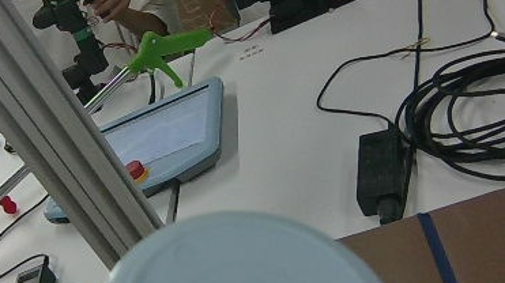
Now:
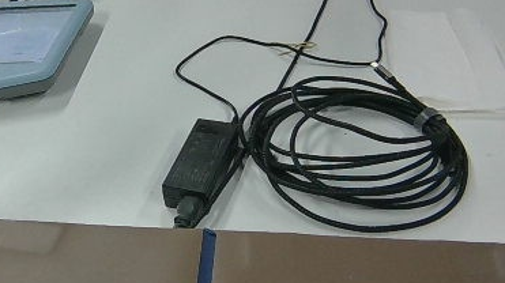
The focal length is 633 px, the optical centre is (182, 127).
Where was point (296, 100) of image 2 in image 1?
[439, 87]
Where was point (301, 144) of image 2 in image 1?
[459, 124]
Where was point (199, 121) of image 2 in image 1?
[362, 137]
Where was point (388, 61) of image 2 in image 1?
[503, 28]
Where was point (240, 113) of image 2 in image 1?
[392, 119]
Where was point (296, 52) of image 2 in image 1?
[415, 51]
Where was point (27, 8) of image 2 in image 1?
[170, 103]
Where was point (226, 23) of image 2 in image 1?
[340, 51]
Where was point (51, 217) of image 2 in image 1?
hidden
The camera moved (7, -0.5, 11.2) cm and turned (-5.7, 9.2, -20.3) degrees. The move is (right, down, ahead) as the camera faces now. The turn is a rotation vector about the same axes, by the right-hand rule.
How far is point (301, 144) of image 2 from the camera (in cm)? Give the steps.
Match in image 1: (459, 124)
Lens distortion: small
With the camera's turn undone = (459, 124) rotated by (5.7, -9.2, 20.3) degrees = (342, 138)
Parallax in x = 342 - 301 = 41 px
Pixels from centre = 342 - 182 = 160 px
Depth = (focal length * move right - pixels from centre * move ahead) / parallax = (633 * 7 - 160 * 11.2) / 41 = (4431 - 1792) / 41 = 2639 / 41 = 64.4 cm
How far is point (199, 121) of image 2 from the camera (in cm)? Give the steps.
Match in image 1: (362, 137)
Lens distortion: small
With the camera's turn undone = (362, 137) rotated by (5.7, -9.2, 20.3) degrees = (255, 118)
Parallax in x = 255 - 199 = 56 px
Pixels from centre = 255 - 182 = 73 px
Depth = (focal length * move right - pixels from centre * move ahead) / parallax = (633 * 7 - 73 * 11.2) / 56 = (4431 - 817.6) / 56 = 3613.4 / 56 = 64.5 cm
